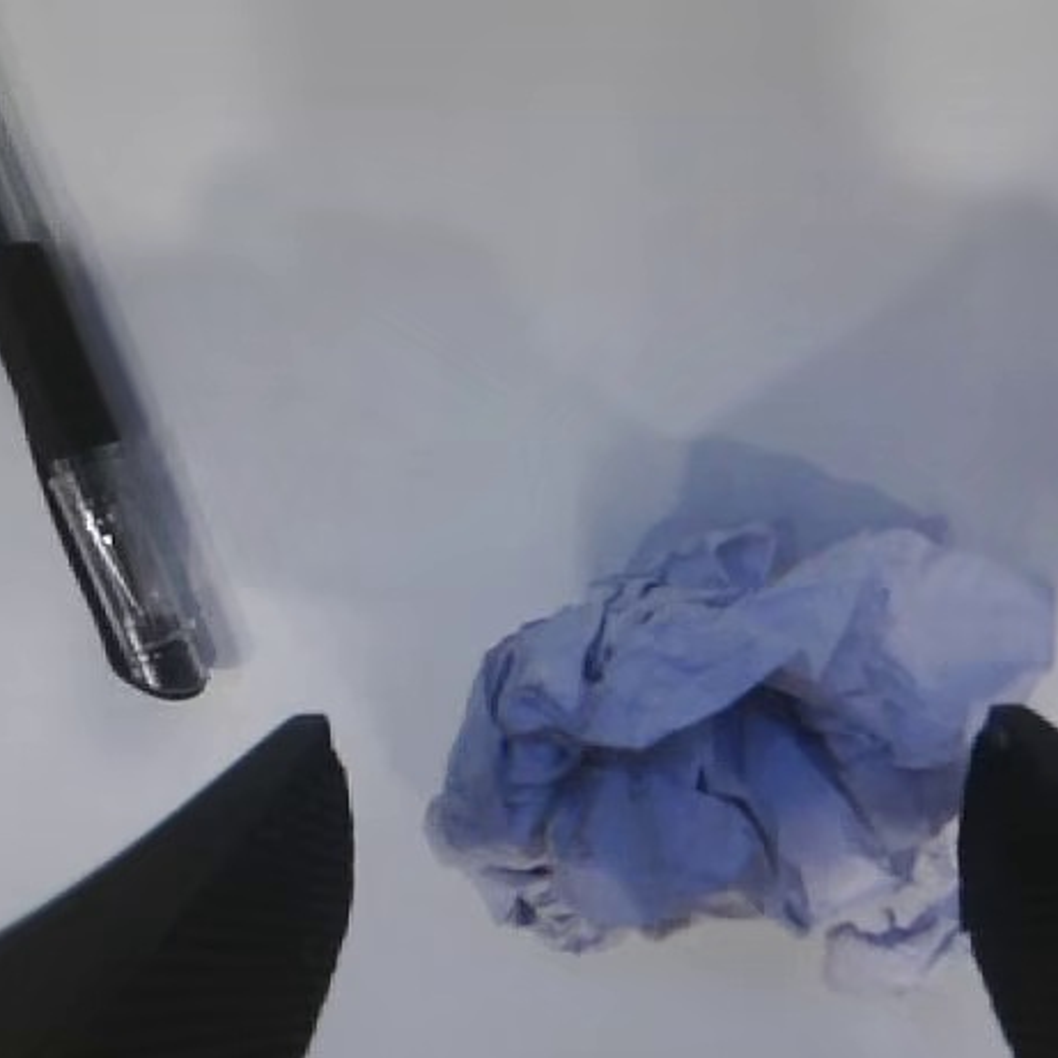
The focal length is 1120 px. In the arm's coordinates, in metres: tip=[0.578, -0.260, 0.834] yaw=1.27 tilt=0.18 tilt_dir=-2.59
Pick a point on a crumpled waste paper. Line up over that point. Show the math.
Crumpled waste paper: at (747, 735)
Going straight down, the gripper lands at: (647, 743)
Gap right in the image ~ 0.011 m
Gap up in the image ~ 0.000 m
Image right, in the arm's axes = (cos(yaw), sin(yaw)) = (cos(1.27), sin(1.27)) = (0.296, 0.955)
Image up, in the arm's axes = (-sin(yaw), cos(yaw)) = (-0.955, 0.296)
Move = gap right * image right + gap up * image up = 0.011 * (0.296, 0.955) + 0.000 * (-0.955, 0.296) = (0.003, 0.011) m
New position = tip + move = (0.578, -0.260) + (0.003, 0.011) = (0.581, -0.249) m
Length of the move = sqrt(0.003**2 + 0.011**2) = 0.011 m
Lined up before moving (within 0.02 m)? 0.011 < 0.02, so yes
